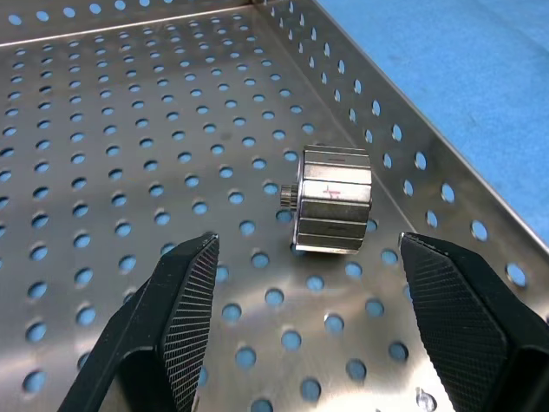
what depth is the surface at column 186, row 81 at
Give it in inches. That's 7.9 in.
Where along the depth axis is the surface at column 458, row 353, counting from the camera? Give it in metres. Looks like 0.072 m.
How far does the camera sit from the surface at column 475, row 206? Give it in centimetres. Estimated at 12.4 cm.
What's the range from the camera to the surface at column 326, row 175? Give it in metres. 0.124 m or so.
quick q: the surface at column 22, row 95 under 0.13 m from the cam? No
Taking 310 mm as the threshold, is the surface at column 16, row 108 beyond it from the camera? No
